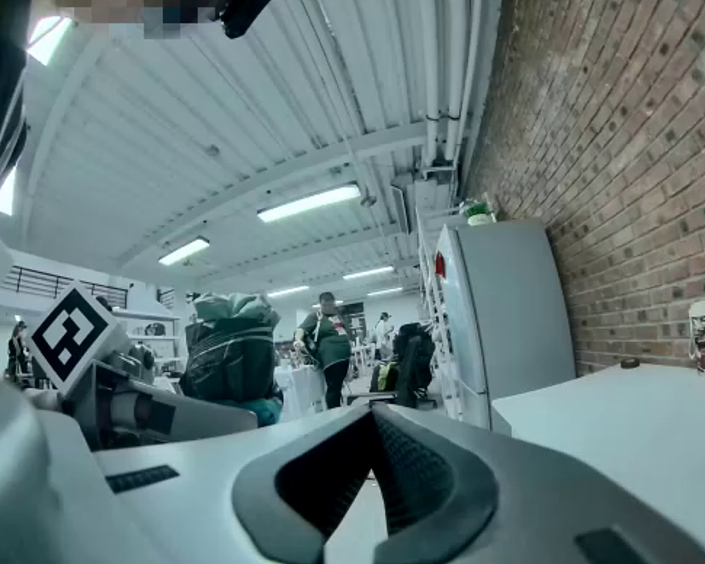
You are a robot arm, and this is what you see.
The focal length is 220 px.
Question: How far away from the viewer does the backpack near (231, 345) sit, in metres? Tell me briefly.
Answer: 0.17 meters, roughly.

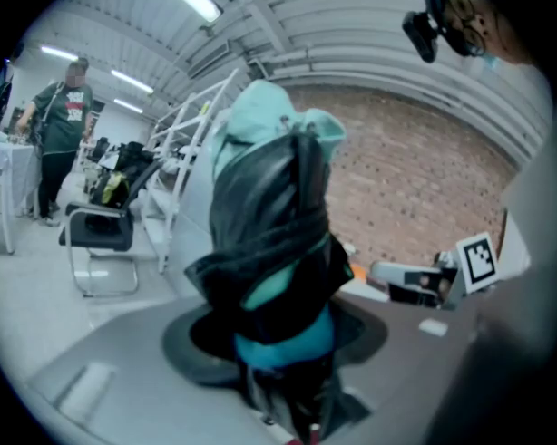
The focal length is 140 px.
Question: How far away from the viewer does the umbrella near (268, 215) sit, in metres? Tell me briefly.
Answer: 0.06 meters, roughly.

